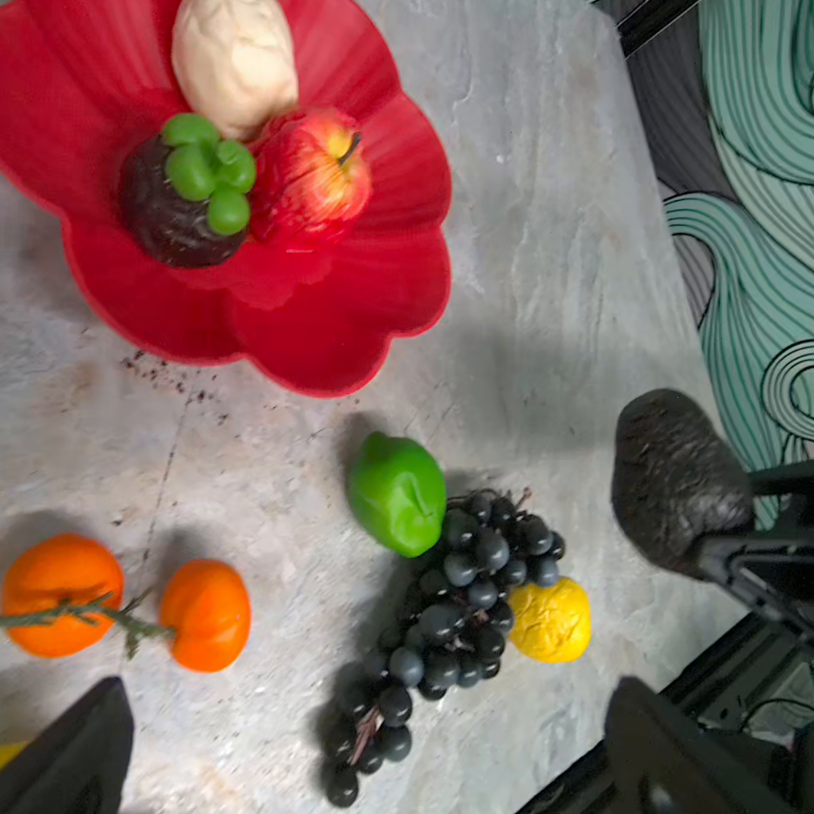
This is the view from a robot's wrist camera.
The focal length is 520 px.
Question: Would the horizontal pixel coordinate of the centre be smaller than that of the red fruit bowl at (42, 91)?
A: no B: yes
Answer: A

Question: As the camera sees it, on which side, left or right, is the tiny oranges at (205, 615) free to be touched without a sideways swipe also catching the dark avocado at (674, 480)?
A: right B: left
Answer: B

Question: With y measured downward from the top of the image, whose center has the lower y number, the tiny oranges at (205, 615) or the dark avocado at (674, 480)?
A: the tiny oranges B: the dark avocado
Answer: B

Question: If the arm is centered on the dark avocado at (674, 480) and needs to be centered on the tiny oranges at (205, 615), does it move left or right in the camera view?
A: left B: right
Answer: A

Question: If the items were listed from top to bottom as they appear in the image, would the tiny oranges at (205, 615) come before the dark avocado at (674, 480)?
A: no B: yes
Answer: A

